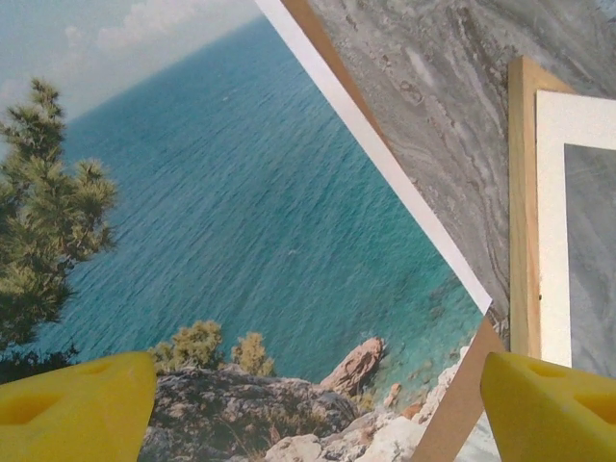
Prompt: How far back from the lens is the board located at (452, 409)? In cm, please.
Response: roughly 24.2 cm

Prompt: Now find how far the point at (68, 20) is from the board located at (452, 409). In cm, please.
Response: roughly 29.6 cm

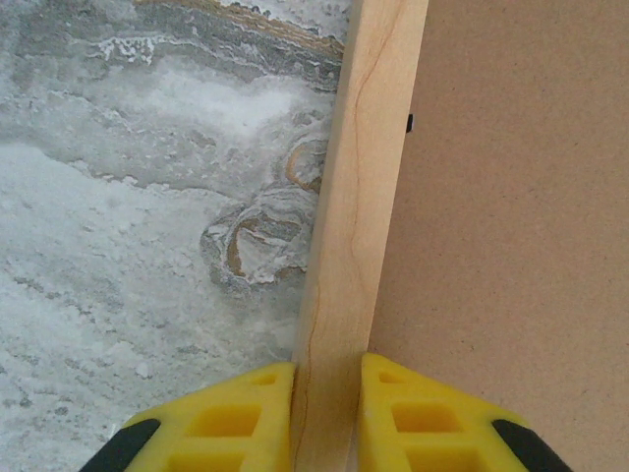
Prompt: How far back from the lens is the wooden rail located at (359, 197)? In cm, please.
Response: roughly 9.0 cm

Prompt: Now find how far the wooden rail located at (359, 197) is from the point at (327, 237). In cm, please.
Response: roughly 1.2 cm

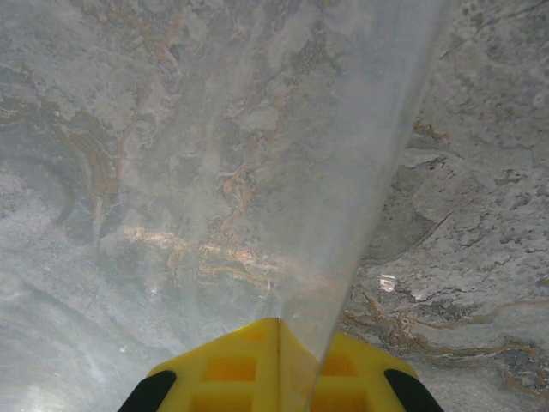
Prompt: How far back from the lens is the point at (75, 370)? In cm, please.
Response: roughly 16.3 cm

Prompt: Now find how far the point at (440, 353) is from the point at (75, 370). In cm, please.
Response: roughly 16.6 cm

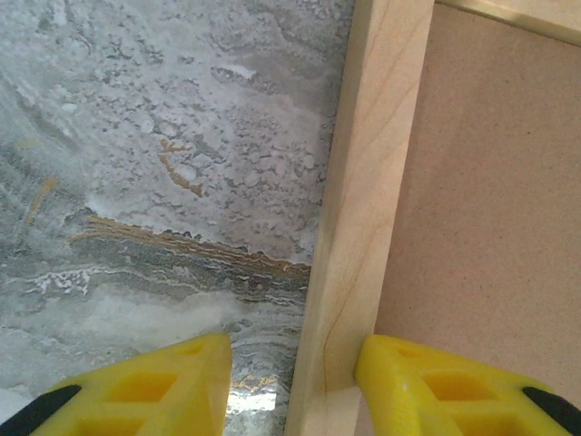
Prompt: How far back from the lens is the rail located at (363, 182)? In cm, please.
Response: roughly 8.7 cm

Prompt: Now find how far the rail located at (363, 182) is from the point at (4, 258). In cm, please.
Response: roughly 8.8 cm

